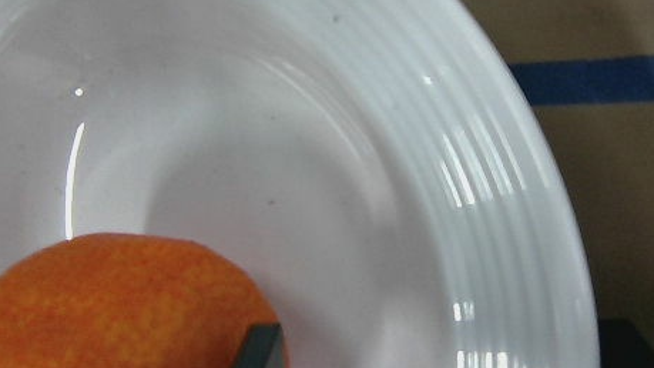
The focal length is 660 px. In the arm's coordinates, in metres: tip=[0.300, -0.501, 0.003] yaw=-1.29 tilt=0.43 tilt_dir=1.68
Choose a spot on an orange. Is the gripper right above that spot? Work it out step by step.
Orange: at (107, 330)
Spot straight below the gripper: (436, 348)
Error right in the image ≈ -0.046 m
Error up in the image ≈ 0.018 m
Image right, in the arm's axes = (cos(yaw), sin(yaw)) = (cos(-1.29), sin(-1.29)) = (0.277, -0.961)
Image up, in the arm's axes = (-sin(yaw), cos(yaw)) = (0.961, 0.277)
Move = error right * image right + error up * image up = -0.046 * (0.277, -0.961) + 0.018 * (0.961, 0.277) = (0.005, 0.049) m
Target = tip + move = (0.300, -0.501) + (0.005, 0.049) = (0.305, -0.452) m
Distance to move = sqrt(0.005^2 + 0.049^2) = 0.049 m
Lined up (within 0.02 m)? 0.049 >= 0.02, so no
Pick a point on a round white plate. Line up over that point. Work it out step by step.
Round white plate: at (183, 44)
Spot straight below the gripper: (436, 348)
Error right in the image ≈ -0.063 m
Error up in the image ≈ 0.075 m
Image right, in the arm's axes = (cos(yaw), sin(yaw)) = (cos(-1.29), sin(-1.29)) = (0.277, -0.961)
Image up, in the arm's axes = (-sin(yaw), cos(yaw)) = (0.961, 0.277)
Move = error right * image right + error up * image up = -0.063 * (0.277, -0.961) + 0.075 * (0.961, 0.277) = (0.055, 0.081) m
Target = tip + move = (0.300, -0.501) + (0.055, 0.081) = (0.355, -0.420) m
Distance to move = sqrt(0.055^2 + 0.081^2) = 0.098 m
Lined up to begin with (within 0.02 m)? 0.098 >= 0.02, so no
